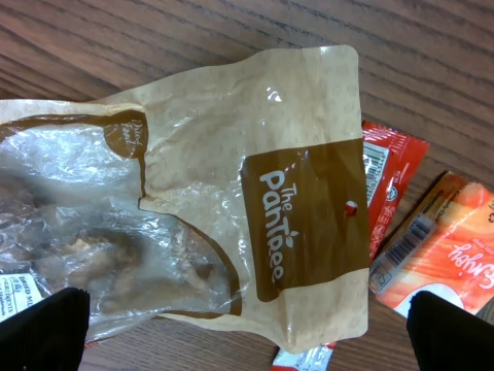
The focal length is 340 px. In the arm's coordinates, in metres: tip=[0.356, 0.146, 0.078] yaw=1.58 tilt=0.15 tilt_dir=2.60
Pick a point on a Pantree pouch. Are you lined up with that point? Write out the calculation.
Pantree pouch: at (232, 206)
Spot straight below the gripper: (240, 224)
Offset right in the image ≈ -0.004 m
Offset up in the image ≈ 0.008 m
Image right, in the arm's axes = (cos(yaw), sin(yaw)) = (cos(1.58), sin(1.58)) = (-0.009, 1.000)
Image up, in the arm's axes = (-sin(yaw), cos(yaw)) = (-1.000, -0.009)
Move = offset right · image right + offset up · image up = -0.004 · (-0.009, 1.000) + 0.008 · (-1.000, -0.009) = (-0.008, -0.004) m
New position = tip + move = (0.356, 0.146) + (-0.008, -0.004) = (0.348, 0.142) m
Distance to move = √((-0.008)² + (-0.004)²) = 0.009 m
Lined up (within 0.02 m)? 0.009 < 0.02, so yes
